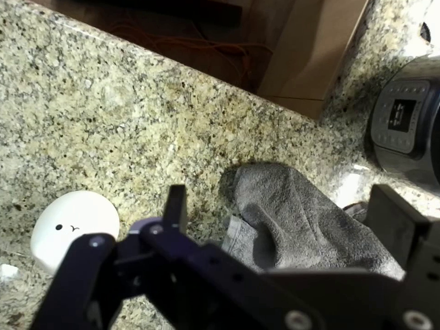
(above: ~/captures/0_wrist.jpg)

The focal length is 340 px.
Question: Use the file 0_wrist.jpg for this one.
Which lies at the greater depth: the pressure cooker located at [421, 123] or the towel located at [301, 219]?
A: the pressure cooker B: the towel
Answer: B

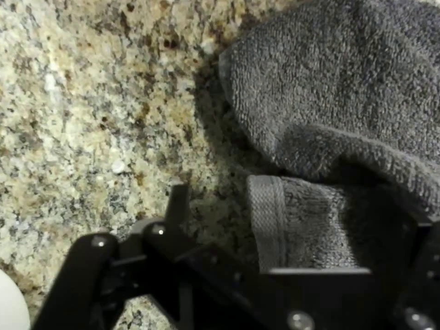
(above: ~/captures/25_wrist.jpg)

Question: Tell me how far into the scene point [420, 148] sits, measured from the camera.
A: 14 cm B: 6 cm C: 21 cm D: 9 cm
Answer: C

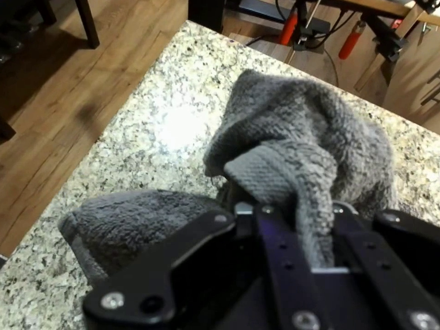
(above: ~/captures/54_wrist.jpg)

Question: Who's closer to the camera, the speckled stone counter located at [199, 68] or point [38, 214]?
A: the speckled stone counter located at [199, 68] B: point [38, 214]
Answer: A

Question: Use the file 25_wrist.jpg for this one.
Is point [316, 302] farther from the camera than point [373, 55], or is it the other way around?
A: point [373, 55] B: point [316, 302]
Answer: A

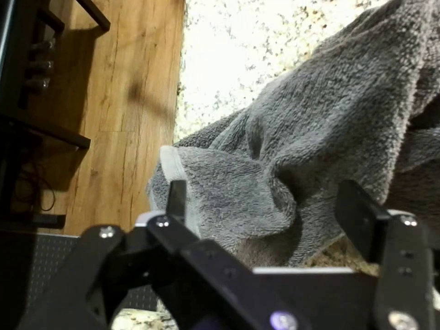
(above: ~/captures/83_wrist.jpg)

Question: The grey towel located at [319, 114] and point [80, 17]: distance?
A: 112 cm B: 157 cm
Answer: B

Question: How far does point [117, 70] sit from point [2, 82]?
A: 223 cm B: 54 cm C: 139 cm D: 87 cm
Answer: B

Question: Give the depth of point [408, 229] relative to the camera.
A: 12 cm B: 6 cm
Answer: A

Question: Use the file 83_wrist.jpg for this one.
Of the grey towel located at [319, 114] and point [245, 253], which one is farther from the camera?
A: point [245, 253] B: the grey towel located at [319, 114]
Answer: A

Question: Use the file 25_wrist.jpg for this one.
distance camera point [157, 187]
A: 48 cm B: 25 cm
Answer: B

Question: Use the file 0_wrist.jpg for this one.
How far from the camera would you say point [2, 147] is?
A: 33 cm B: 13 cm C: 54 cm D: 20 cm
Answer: C

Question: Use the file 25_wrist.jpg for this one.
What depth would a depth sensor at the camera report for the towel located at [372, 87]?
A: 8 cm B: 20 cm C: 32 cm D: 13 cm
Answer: B

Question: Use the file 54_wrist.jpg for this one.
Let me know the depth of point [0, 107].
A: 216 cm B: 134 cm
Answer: B

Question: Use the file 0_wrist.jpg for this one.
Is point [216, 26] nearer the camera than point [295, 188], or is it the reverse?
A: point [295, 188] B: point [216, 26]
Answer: A

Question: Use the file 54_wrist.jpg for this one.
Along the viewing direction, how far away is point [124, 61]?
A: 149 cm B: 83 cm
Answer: A

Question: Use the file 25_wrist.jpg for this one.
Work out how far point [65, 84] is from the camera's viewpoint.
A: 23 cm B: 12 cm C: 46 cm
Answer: A

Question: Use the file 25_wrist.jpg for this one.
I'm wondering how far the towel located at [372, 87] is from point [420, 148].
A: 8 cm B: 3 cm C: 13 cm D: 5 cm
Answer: D

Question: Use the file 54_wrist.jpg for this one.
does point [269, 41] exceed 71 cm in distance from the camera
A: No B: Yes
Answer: B

